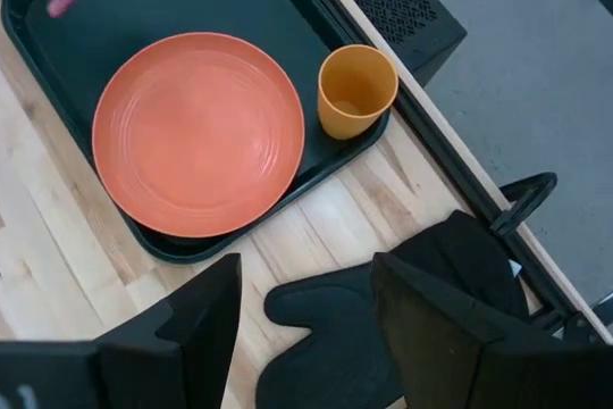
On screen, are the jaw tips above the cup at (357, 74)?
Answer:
Nope.
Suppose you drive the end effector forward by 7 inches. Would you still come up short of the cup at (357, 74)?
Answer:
Yep.
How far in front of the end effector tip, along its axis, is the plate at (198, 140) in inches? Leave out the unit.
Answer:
14.5
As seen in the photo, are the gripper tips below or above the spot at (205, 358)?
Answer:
Above.
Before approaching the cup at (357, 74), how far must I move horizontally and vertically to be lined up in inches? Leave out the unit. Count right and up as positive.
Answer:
3.3, 1.9
